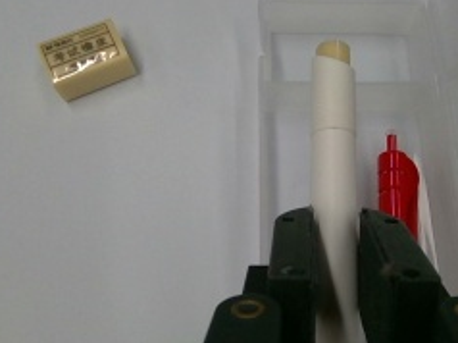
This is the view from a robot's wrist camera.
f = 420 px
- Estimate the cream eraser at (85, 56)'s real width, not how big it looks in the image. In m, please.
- A gripper closing on the cream eraser at (85, 56) needs an opening of about 0.031 m.
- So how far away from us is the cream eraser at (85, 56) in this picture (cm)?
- The cream eraser at (85, 56) sits 16.7 cm from the camera.
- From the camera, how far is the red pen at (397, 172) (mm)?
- The estimated depth of the red pen at (397, 172) from the camera is 160 mm.
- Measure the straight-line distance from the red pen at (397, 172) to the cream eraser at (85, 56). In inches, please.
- The segment joining the red pen at (397, 172) and the cream eraser at (85, 56) has a length of 5.2 in.
